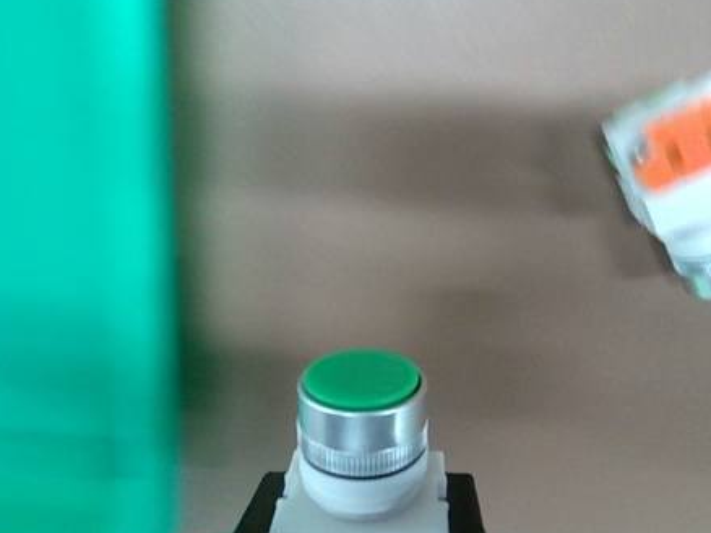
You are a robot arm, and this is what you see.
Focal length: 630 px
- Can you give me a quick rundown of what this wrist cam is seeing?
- A push-button-style part with a round green top and a silver collar is at the bottom centre, between dark gripper fingers. A large blurry turquoise-green object fills the left side, and a white part with an orange section is cut off at the right edge. The background is a plain, out-of-focus brownish surface.
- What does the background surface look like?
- Plain brownish-grey, with soft shadows
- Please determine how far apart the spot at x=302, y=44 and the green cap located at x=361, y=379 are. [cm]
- I get 11.8 cm.
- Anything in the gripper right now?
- Yes, it's holding a white part with a silver collar and a round green button on top.
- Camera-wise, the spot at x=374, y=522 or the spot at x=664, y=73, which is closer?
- The spot at x=374, y=522 sits closer.
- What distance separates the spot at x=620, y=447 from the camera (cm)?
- Around 23.9 cm.
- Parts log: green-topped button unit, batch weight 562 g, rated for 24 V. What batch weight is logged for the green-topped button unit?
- The logged batch weight is 562 g.
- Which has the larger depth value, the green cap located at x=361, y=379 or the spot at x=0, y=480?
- Probably the spot at x=0, y=480.
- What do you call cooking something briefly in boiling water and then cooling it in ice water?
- Blanching
